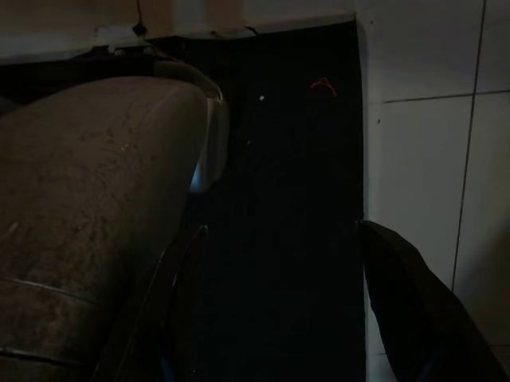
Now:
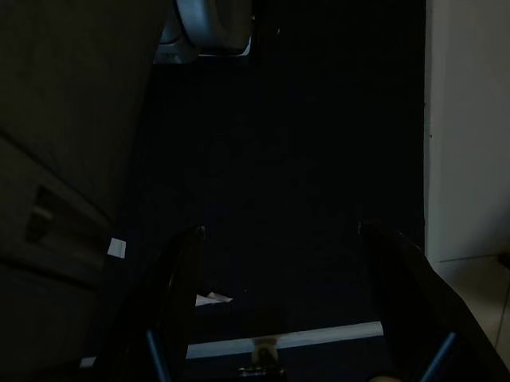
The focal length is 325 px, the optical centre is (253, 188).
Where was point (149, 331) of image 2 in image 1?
on the gripper
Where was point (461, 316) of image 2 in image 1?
on the gripper
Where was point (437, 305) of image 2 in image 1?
on the gripper
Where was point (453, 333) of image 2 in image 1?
on the gripper
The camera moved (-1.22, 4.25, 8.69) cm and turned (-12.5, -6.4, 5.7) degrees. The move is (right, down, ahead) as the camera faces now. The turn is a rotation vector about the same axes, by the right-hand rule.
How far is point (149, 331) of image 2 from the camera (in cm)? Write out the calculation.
In image 1: it moves with the camera, so can't triangulate
Estimated depth ≈ 6.9 cm
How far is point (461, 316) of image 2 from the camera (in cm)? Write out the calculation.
In image 1: it moves with the camera, so can't triangulate
Estimated depth ≈ 7.1 cm
